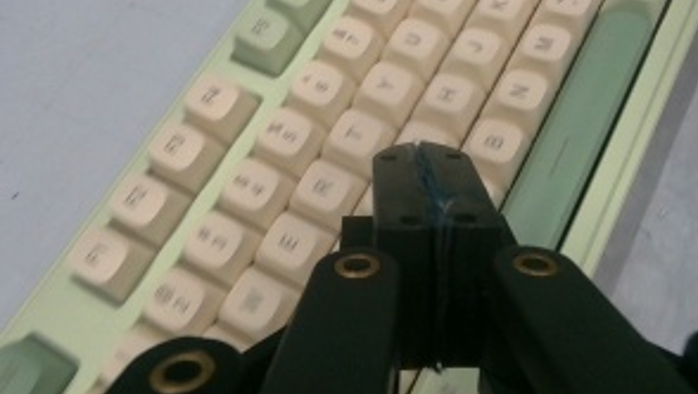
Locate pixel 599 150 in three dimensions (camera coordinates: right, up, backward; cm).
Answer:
(7.4, 1.4, -14.8)

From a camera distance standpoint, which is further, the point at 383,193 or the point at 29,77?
the point at 29,77

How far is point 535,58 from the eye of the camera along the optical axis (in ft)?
0.51

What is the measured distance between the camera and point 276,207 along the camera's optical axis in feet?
0.49

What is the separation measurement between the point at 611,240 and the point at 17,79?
25.5 cm

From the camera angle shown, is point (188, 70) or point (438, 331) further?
point (188, 70)

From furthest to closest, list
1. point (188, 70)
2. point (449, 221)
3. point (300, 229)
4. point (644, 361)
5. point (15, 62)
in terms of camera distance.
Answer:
point (15, 62), point (188, 70), point (300, 229), point (449, 221), point (644, 361)

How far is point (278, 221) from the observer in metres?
0.15

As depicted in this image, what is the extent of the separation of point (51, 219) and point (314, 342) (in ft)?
0.59

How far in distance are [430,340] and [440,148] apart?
47mm

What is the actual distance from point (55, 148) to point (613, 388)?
0.23 meters

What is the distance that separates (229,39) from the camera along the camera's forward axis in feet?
0.60

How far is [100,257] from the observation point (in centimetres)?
14.8

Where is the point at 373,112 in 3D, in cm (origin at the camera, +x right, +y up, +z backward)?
(0.8, 2.5, -15.8)

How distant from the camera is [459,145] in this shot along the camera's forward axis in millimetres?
152

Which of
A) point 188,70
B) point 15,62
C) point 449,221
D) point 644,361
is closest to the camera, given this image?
point 644,361

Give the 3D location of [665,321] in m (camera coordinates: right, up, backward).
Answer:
(0.092, -0.036, -0.141)

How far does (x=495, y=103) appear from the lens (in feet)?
0.49

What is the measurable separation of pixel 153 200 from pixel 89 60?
12.1 cm

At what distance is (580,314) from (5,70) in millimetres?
271

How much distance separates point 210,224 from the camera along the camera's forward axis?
14.8cm

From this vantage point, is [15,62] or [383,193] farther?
[15,62]

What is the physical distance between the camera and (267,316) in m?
0.14
